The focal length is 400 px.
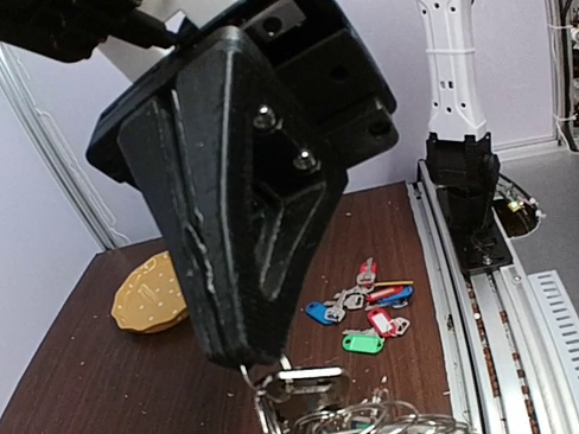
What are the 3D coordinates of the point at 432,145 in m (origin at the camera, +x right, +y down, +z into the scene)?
(0.168, -0.086, 0.447)

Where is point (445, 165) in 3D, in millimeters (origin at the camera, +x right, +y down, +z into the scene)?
(185, -63, 449)

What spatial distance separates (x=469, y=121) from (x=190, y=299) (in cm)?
41.3

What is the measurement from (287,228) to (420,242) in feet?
1.539

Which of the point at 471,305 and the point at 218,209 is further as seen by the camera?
the point at 471,305

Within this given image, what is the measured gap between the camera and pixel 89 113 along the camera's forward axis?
2.419ft

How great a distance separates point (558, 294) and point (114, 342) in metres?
0.638

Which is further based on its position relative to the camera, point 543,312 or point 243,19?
point 543,312

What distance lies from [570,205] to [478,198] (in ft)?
0.572

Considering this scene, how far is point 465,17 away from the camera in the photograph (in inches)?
14.39

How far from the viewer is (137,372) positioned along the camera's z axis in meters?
0.507

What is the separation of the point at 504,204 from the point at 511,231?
63 millimetres

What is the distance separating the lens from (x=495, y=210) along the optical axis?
21.13 inches

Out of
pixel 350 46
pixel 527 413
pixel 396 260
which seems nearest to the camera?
pixel 350 46

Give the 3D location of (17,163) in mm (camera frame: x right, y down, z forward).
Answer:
(-566, -124, 698)

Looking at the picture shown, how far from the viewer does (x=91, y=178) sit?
0.828 meters

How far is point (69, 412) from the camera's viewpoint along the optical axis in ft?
1.563

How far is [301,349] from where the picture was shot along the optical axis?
459 mm

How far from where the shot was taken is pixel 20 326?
2.034 ft

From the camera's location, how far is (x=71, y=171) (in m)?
0.818

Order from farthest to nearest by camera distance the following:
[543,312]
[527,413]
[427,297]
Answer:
[427,297] > [543,312] > [527,413]

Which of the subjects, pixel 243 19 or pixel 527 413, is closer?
pixel 243 19

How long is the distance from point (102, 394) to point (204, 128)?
0.542m
